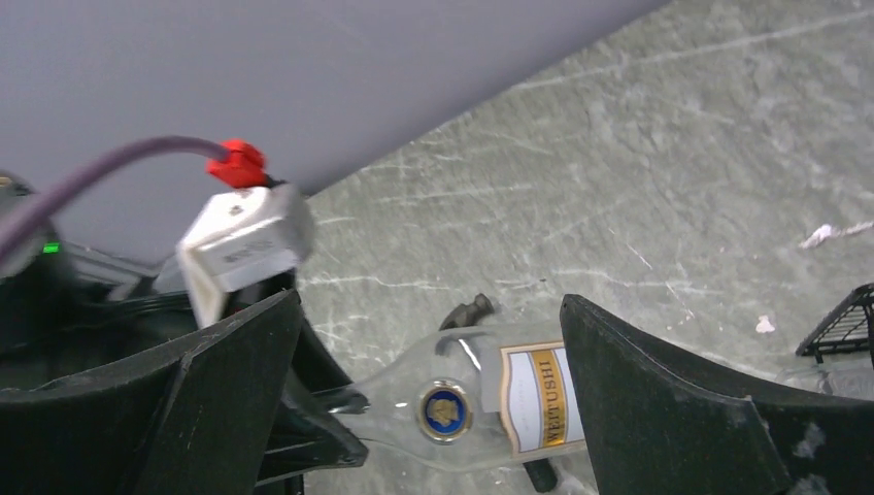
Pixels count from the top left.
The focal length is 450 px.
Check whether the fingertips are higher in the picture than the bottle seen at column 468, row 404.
yes

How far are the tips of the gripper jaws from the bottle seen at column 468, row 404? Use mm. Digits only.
130

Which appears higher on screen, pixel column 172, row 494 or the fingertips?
the fingertips

